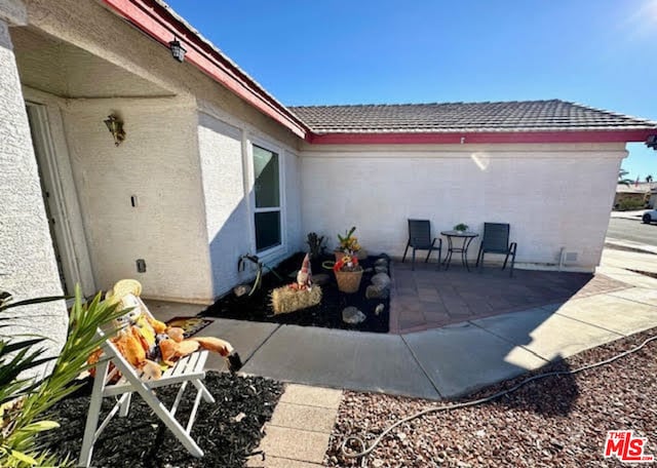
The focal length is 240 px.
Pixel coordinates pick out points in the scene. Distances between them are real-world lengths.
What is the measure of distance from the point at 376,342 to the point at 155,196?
306 cm

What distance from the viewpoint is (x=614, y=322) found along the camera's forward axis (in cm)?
280

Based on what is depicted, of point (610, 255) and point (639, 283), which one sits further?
point (610, 255)

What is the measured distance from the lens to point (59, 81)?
2713 mm

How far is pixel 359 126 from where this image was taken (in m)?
5.20

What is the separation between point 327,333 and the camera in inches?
101

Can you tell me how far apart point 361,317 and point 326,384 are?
3.37ft

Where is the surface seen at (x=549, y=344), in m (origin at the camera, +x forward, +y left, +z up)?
(2.41, -2.20, -1.10)

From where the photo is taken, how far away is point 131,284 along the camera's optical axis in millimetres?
1784

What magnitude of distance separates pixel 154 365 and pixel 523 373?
108 inches

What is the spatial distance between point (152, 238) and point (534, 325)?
15.4ft

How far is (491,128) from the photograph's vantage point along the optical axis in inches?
175

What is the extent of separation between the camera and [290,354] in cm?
221

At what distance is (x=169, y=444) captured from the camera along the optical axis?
139 cm

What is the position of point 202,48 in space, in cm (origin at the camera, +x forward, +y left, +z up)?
(222, 115, 170)

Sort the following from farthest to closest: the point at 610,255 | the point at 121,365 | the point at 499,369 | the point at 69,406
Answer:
1. the point at 610,255
2. the point at 499,369
3. the point at 69,406
4. the point at 121,365

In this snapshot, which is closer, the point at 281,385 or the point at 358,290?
the point at 281,385

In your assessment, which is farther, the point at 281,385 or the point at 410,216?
the point at 410,216

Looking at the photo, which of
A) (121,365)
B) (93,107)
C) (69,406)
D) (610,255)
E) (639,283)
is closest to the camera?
(121,365)

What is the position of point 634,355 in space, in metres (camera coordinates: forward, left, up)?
(2.23, -2.83, -1.12)

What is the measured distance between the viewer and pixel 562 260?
4832 mm

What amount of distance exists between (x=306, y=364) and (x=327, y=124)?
492 centimetres

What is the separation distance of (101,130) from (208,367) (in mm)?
3048
